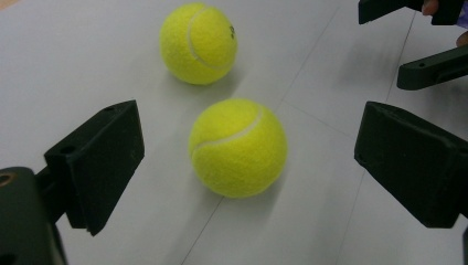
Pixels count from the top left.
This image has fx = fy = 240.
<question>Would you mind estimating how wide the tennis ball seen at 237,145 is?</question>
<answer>Approx. 61 millimeters</answer>
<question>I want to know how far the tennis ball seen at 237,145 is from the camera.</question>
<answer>Approx. 135 millimeters</answer>
